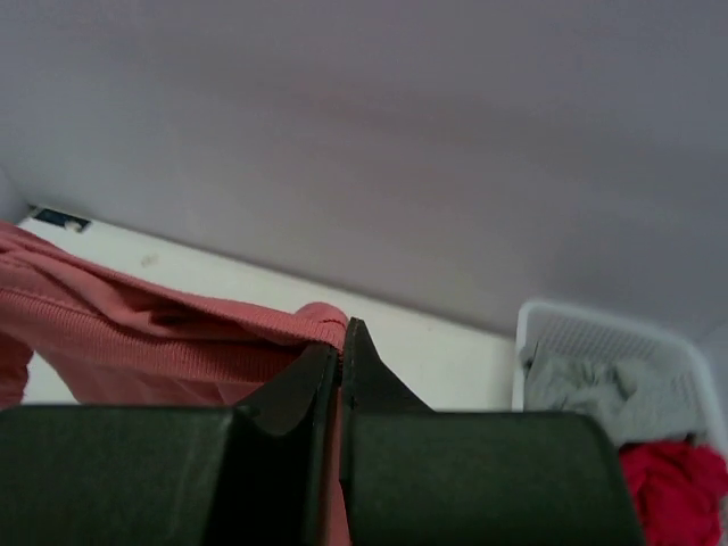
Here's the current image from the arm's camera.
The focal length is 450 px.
Any idea how far point x=14, y=316 is from point x=372, y=191? Give it in millimetres. Digits only.
489
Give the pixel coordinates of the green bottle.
green bottle not visible
So how far is the grey t-shirt at x=586, y=388 from point x=559, y=262? Give it in millimetres. Digits only.
171
Find the depth of the brighter red t-shirt. Give it in millimetres. Digits only.
500
